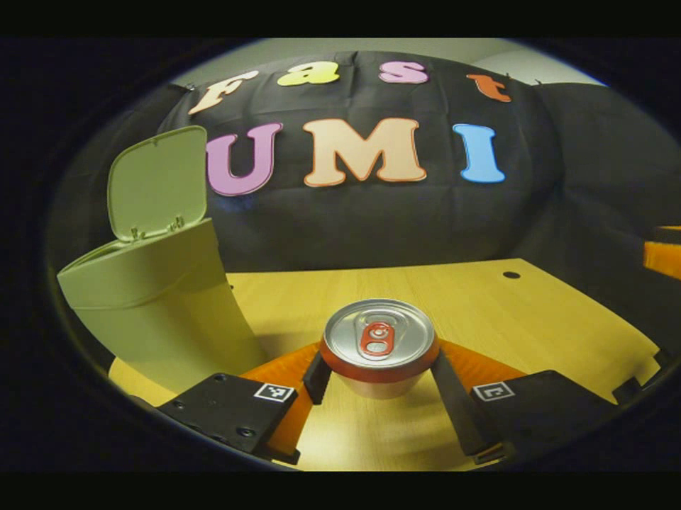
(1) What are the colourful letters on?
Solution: The black cloth backdrop
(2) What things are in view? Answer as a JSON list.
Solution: ["drink can", "green bin with open lid", "wooden table", "black cloth backdrop", "colourful letters", "gripper fingers"]
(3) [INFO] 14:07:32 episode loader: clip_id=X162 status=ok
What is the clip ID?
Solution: X162
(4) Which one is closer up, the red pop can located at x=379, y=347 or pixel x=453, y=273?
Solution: red pop can located at x=379, y=347
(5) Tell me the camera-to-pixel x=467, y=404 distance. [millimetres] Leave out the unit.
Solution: 57
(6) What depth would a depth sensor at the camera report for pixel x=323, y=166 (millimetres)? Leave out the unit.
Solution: 609
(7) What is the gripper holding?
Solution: A drink can
